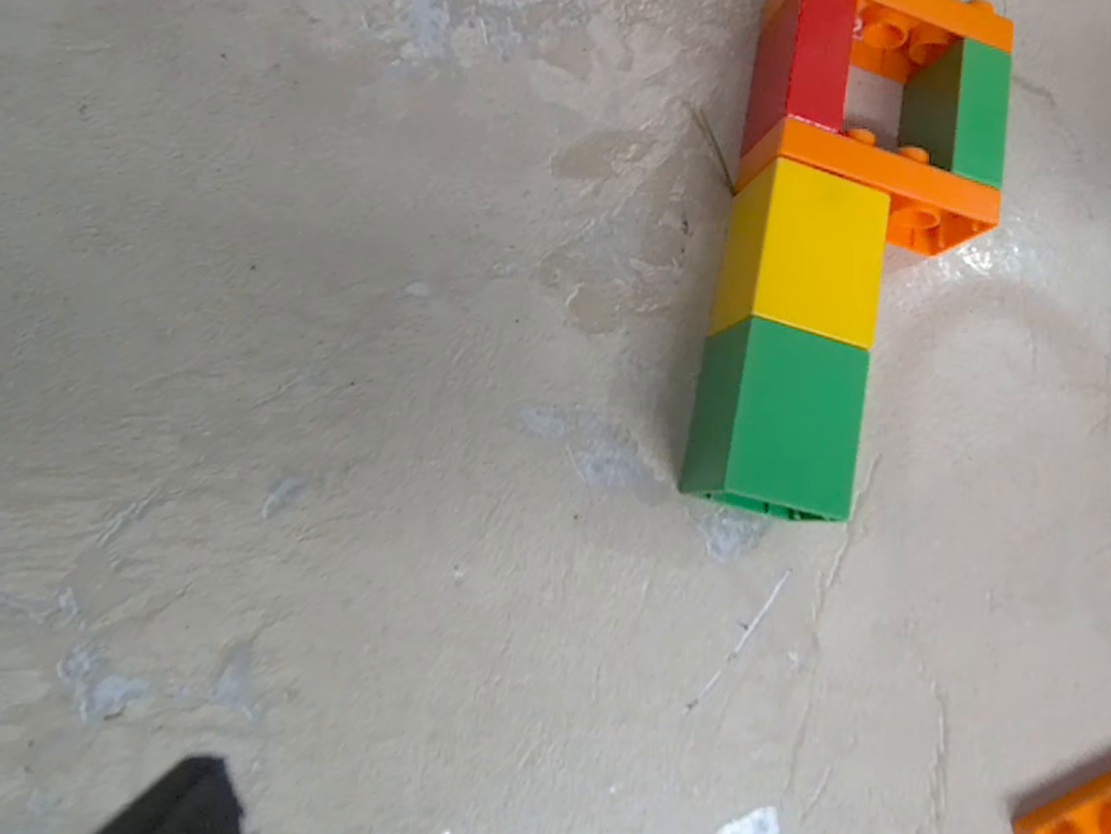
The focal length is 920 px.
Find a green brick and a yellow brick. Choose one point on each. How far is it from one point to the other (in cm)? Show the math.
Green brick: at (782, 381), depth ≈ 21.2 cm
Yellow brick: at (810, 223), depth ≈ 22.3 cm
Offset across the image ≈ 3.6 cm
Depth offset = 22.3 - 21.2 = 1.1 cm
Straight-line distance = √(offset across the image² + depth offset²) = √(3.6² + 1.1²) = 3.8 cm
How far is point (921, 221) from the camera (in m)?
0.250
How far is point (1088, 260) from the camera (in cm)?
28.6
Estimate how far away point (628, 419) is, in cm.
23.1
